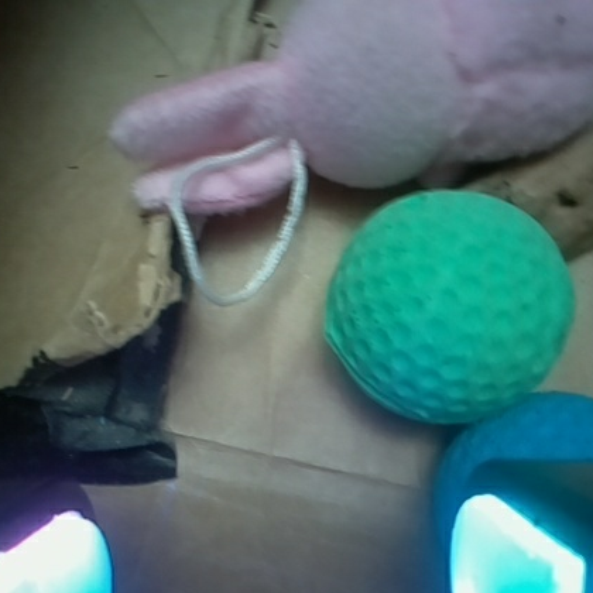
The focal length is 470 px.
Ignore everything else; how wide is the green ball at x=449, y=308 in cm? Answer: A grasp on the green ball at x=449, y=308 requires a jaw opening of about 3.7 cm.
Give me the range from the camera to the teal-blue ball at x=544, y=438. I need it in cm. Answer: Along the camera's viewing axis, the teal-blue ball at x=544, y=438 is 7.5 cm out.
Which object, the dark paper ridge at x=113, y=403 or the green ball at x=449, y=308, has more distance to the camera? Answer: Looking at the dark paper ridge at x=113, y=403 and the green ball at x=449, y=308, the one further back is the dark paper ridge.
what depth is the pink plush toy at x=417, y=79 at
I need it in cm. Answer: In camera coordinates, the pink plush toy at x=417, y=79 has a depth of 6.9 cm.
